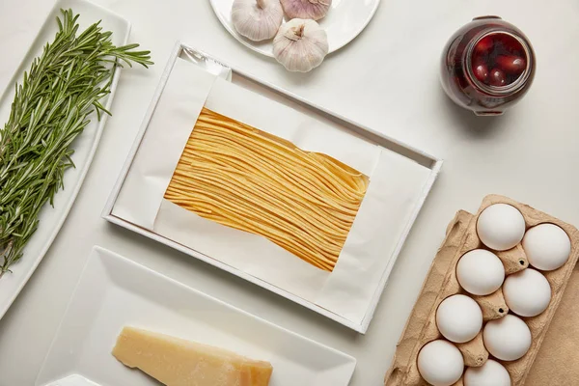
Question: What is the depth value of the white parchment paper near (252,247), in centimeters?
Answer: Around 82.3 cm

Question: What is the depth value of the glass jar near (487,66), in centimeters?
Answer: Around 77.6 cm

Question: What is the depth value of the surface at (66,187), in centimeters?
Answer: Around 84.4 cm

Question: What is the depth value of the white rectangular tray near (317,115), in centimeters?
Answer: Around 83.1 cm

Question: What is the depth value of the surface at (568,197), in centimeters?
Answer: Around 85.1 cm

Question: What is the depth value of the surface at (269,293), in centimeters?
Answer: Around 84.6 cm

